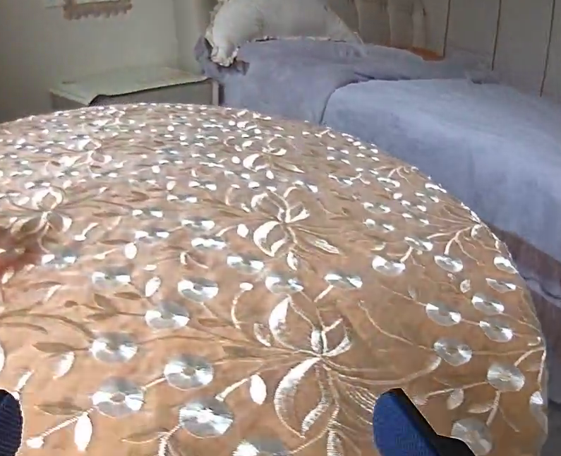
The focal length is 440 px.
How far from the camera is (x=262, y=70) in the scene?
51.48 inches

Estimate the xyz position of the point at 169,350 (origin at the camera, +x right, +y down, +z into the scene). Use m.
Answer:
(-0.058, 0.065, 0.218)

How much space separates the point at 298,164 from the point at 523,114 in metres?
1.30

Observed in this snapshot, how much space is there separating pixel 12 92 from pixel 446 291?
4.848ft

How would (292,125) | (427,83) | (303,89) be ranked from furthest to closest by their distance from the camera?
(427,83), (303,89), (292,125)

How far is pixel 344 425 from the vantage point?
189 millimetres

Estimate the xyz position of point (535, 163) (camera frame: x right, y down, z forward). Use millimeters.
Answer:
(579, -157, 851)

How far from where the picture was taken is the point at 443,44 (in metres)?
3.18

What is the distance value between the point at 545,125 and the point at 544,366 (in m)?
1.36

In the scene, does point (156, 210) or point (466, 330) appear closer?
point (466, 330)

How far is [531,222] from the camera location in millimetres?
850

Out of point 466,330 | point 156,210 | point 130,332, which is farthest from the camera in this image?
point 156,210

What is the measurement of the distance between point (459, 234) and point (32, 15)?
1.46m

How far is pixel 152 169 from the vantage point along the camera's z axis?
42.4 centimetres

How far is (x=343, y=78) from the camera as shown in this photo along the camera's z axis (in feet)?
4.02

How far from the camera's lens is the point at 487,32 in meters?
2.94

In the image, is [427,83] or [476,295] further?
[427,83]

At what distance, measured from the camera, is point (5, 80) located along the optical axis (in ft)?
3.94

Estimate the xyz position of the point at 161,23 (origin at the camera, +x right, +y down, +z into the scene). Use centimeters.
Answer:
(-42.7, -81.3, 152.7)

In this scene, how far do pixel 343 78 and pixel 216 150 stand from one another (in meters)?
0.86

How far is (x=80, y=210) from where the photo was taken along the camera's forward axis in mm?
338

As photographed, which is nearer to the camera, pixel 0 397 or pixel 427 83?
pixel 0 397

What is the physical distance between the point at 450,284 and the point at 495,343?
6.5cm
